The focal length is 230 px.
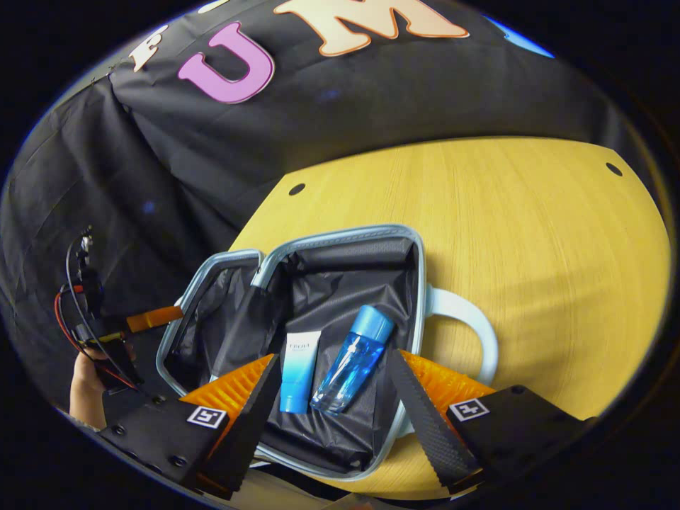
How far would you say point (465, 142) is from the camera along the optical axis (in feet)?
1.48

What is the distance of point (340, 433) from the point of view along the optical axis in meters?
0.19

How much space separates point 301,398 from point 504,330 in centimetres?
26.6

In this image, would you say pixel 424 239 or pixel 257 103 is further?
pixel 257 103

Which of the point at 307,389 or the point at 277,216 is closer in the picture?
the point at 307,389

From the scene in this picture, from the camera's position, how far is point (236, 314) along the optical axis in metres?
0.29

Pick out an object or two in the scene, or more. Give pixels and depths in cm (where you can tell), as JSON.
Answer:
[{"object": "clear blue bottle", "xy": [352, 360]}, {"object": "white handle", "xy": [474, 322], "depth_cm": 19.8}, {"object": "yellow wooden table", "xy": [516, 234], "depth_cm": 26.3}, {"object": "suitcase", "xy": [332, 244], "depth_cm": 30.7}]

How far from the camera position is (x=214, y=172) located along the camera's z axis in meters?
0.69

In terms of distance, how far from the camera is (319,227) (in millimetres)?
462

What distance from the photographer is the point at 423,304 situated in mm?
199

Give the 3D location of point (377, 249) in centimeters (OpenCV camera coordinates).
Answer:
(4.7, -0.8, 27.7)

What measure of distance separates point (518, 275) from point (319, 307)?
0.926 feet

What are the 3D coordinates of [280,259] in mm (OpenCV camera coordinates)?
(-91, 8, 336)

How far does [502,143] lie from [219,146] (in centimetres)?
82.7

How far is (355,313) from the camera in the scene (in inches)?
11.25

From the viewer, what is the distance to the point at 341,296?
31.1 cm

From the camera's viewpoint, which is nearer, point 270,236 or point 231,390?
point 231,390

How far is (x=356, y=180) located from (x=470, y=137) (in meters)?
0.35
